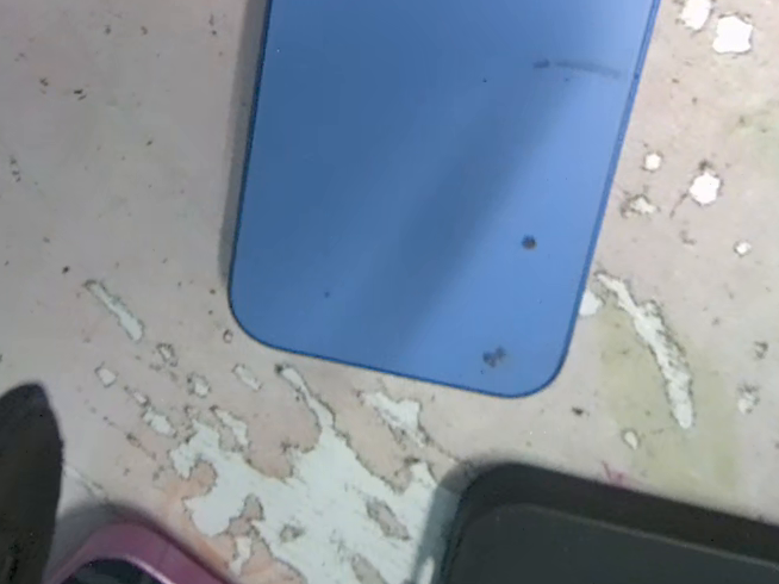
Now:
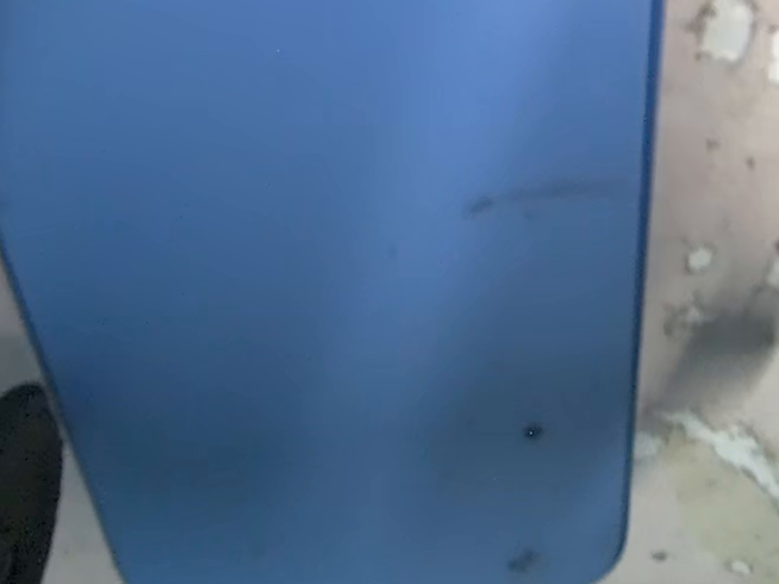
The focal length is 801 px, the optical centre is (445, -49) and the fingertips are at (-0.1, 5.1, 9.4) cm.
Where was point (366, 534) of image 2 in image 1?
[400, 294]
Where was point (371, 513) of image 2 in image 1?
[408, 277]
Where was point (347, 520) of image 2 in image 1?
[389, 290]
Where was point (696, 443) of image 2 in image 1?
[622, 312]
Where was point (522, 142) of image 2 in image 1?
[575, 29]
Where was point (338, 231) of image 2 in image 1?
[454, 66]
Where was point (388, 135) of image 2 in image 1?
[500, 12]
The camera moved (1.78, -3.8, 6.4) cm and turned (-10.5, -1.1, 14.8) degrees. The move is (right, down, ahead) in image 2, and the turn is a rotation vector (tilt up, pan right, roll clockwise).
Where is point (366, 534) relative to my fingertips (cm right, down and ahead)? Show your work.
Same point in image 1: (400, 294)
Lens distortion: small
With the camera's turn undone = (400, 294) rotated by (10.5, 1.1, -14.8) degrees = (483, 131)
Disparity in y = 131 − 534 = -403 px
Pixels from centre = 131 − (-49) = 180 px
Depth = (focal length × move down − pixels from centre × move ahead) ÷ disparity = (801 × (-3.8) − 180 × 6.4) ÷ (-403) = (-3043.8 − 1152) ÷ (-403) = -4195.8 ÷ (-403) = 10.4 cm
Right of the camera ≈ -1.0 cm
Down from the camera ≈ 7.0 cm
From the fingertips = (right, down, depth) − fingertips = (-1.0, 7.0, 10.4) − (-0.1, 5.1, 9.4) = (-0.9, 1.9, 1.0) cm
Between the fingers? no
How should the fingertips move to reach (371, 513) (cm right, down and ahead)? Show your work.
Same point in image 1: (408, 277)
Lens distortion: small
With the camera's turn undone = (408, 277) rotated by (10.5, 1.1, -14.8) degrees = (487, 114)
Disparity in y = 114 − 513 = -399 px
Pixels from centre = 114 − (-49) = 163 px
Depth = (focal length × move down − pixels from centre × move ahead) ÷ disparity = (801 × (-3.8) − 163 × 6.4) ÷ (-399) = (-3043.8 − 1043.2) ÷ (-399) = -4087 ÷ (-399) = 10.2 cm
Right of the camera ≈ -0.9 cm
Down from the camera ≈ 6.6 cm
From the fingertips = (right, down, depth) − fingertips = (-0.9, 6.6, 10.2) − (-0.1, 5.1, 9.4) = (-0.8, 1.5, 0.8) cm
Between the fingers? maybe
